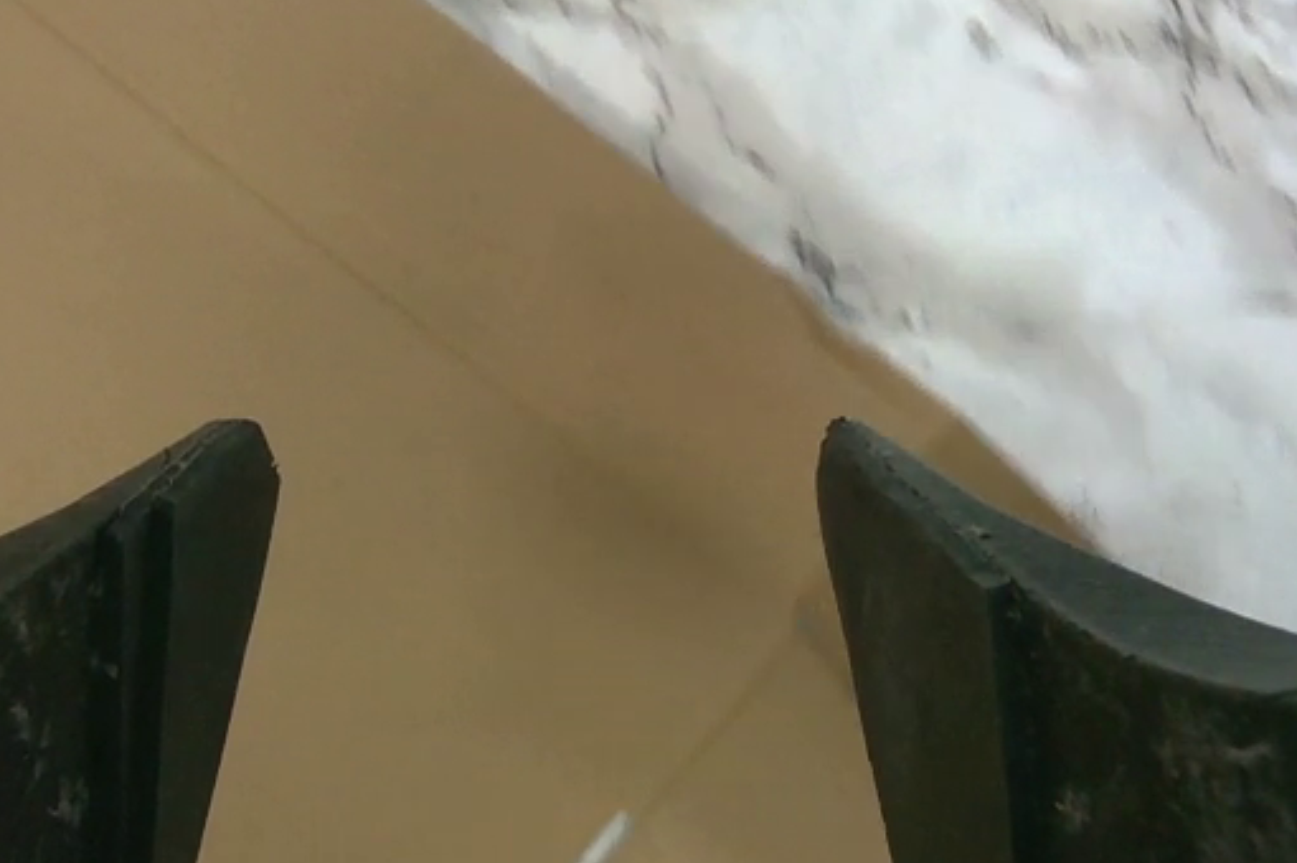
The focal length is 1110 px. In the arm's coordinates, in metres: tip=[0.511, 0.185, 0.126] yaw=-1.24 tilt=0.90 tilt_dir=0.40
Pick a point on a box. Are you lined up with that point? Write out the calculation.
Box: pixel (189, 194)
Going straight down, the gripper lands at: (603, 392)
Error right in the image: about -0.099 m
Error up in the image: about 0.048 m
Image right, in the arm's axes = (cos(yaw), sin(yaw)) = (cos(-1.24), sin(-1.24)) = (0.325, -0.946)
Image up, in the arm's axes = (-sin(yaw), cos(yaw)) = (0.946, 0.325)
Move = error right * image right + error up * image up = -0.099 * (0.325, -0.946) + 0.048 * (0.946, 0.325) = (0.013, 0.109) m
Target = tip + move = (0.511, 0.185) + (0.013, 0.109) = (0.524, 0.294) m
Distance to move = sqrt(0.013^2 + 0.109^2) = 0.110 m
Lined up (within 0.02 m)? 0.110 >= 0.02, so no
